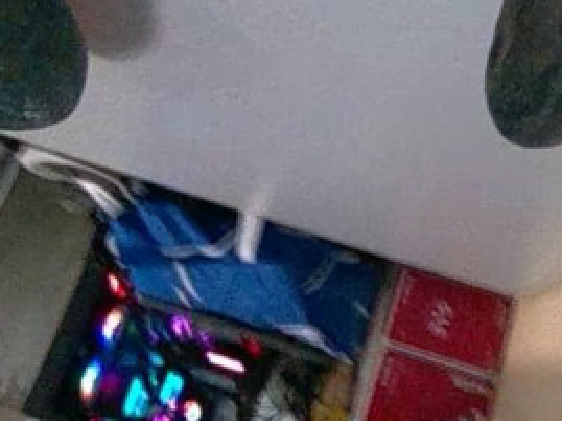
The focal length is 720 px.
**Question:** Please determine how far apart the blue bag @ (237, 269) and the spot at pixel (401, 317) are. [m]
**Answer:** 0.211 meters

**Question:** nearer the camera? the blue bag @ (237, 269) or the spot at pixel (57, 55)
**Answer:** The spot at pixel (57, 55)

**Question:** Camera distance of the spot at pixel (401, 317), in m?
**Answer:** 0.899 meters

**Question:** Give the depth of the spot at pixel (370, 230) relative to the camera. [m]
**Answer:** 0.762 meters

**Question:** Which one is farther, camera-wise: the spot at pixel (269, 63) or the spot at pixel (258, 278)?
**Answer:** The spot at pixel (258, 278)

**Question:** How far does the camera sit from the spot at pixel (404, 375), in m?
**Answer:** 0.886 meters

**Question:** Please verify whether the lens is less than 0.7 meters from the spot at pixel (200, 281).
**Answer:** No

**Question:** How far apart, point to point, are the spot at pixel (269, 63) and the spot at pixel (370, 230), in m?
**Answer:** 0.367 meters

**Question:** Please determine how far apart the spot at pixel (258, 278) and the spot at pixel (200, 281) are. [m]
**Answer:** 0.083 meters

